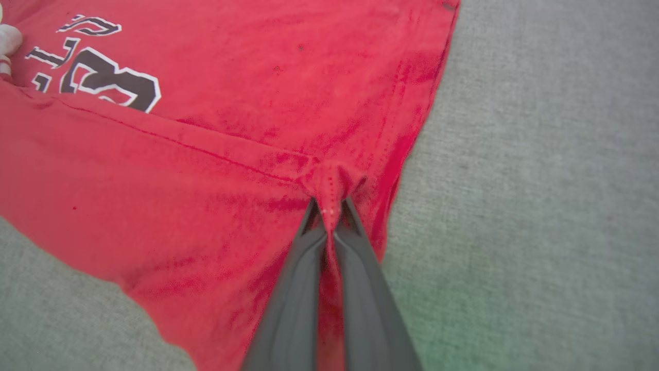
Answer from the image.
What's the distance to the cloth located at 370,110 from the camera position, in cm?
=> about 11.9 cm
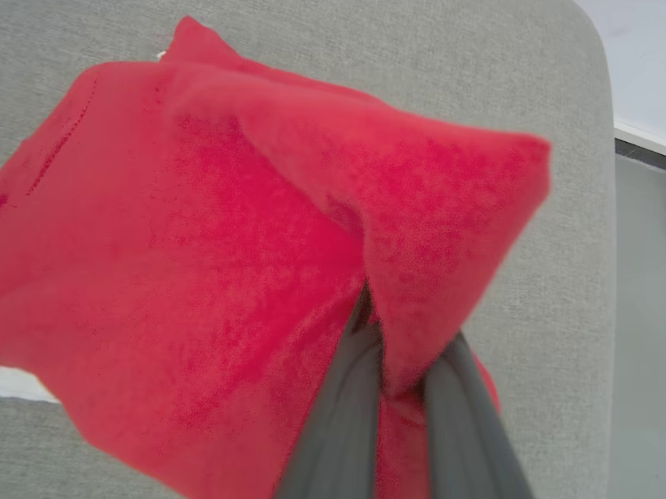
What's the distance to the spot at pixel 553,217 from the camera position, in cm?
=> about 24.6 cm
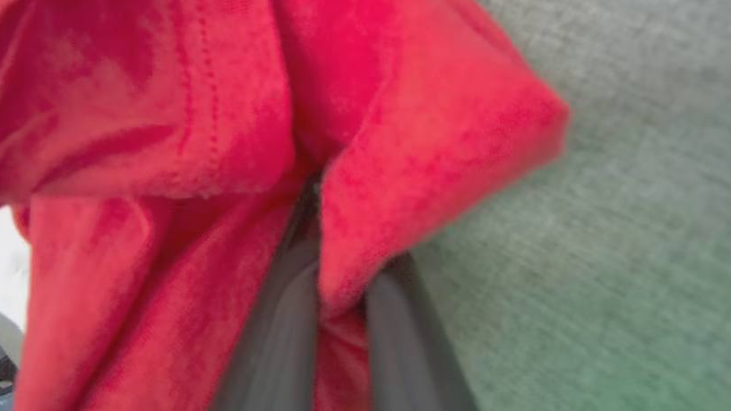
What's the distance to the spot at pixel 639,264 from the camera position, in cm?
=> about 8.2 cm
